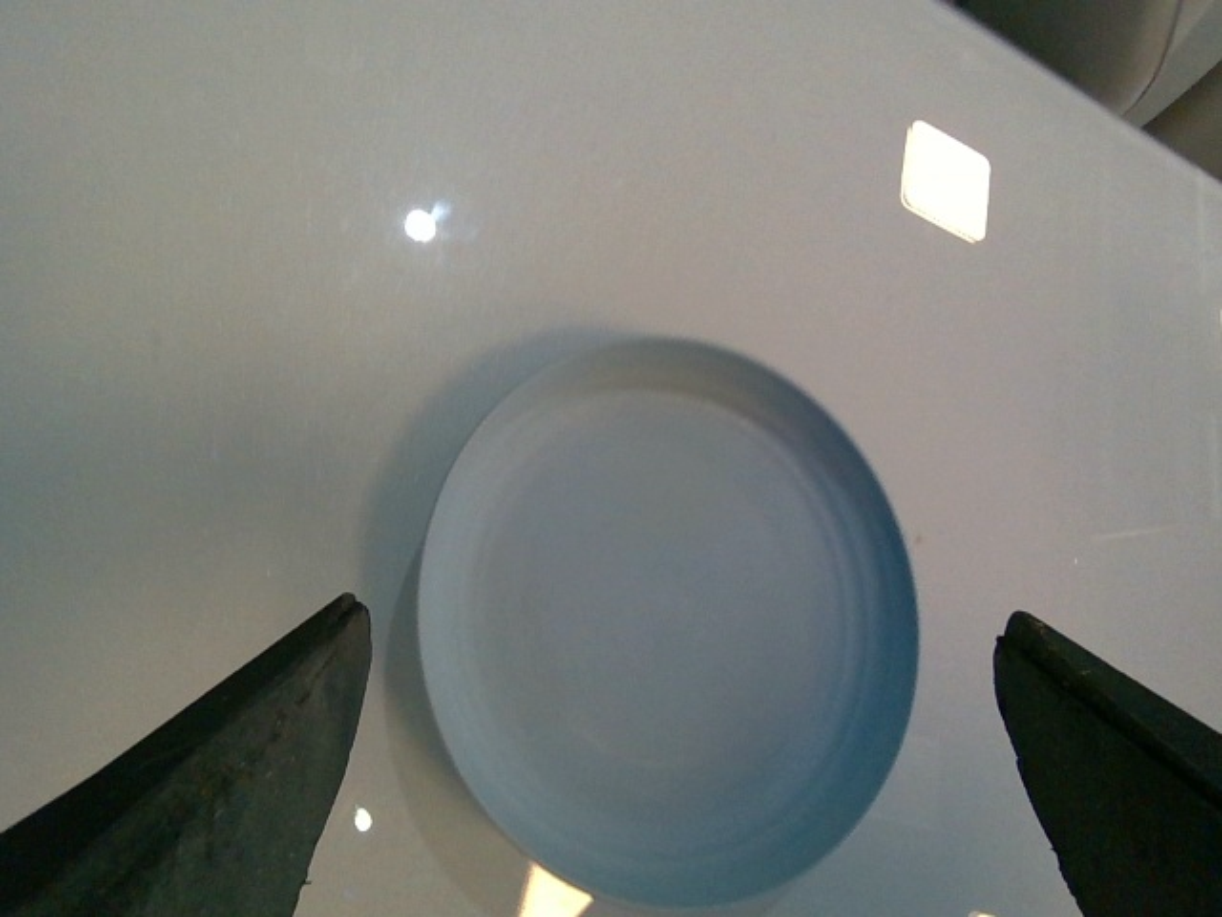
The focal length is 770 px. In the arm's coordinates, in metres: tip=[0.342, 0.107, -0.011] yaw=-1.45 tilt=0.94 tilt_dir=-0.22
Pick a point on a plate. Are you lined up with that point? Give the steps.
Plate: at (669, 600)
Where the gripper would land if lowered vertically: (406, 691)
Error right in the picture ≈ 0.095 m
Error up in the picture ≈ 0.037 m
Picture right, in the arm's axes = (cos(yaw), sin(yaw)) = (cos(-1.45), sin(-1.45)) = (0.121, -0.993)
Picture up, in the arm's axes = (-sin(yaw), cos(yaw)) = (0.993, 0.121)
Move = error right · picture right + error up · picture up = 0.095 · (0.121, -0.993) + 0.037 · (0.993, 0.121) = (0.048, -0.090) m
Goal = tip + move = (0.342, 0.107) + (0.048, -0.090) = (0.390, 0.017) m
Length of the move = √(0.048² + (-0.090)²) = 0.102 m
Lined up (within 0.02 m)? 0.102 ≥ 0.02, so no
